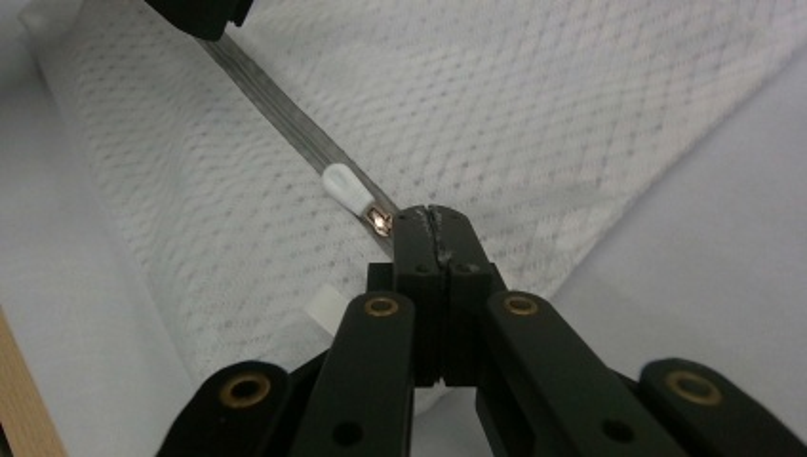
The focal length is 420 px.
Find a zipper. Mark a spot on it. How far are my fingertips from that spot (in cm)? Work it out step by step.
Where the fingertips would meet: pixel (435, 252), depth ≈ 11.2 cm
Zipper: pixel (351, 187), depth ≈ 14.0 cm
Ahead = object depth − fingertip depth = 14.0 − 11.2 = 2.8 cm
Right of the fingertips ≈ -2.6 cm
Down from the fingertips ≈ -2.0 cm
Distance = √(ahead² + right² + down²) = √(2.8² + (-2.6)² + (-2.0)²) = 4.3 cm
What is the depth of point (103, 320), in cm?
14.8
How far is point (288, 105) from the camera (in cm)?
16.6
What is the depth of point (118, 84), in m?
0.191
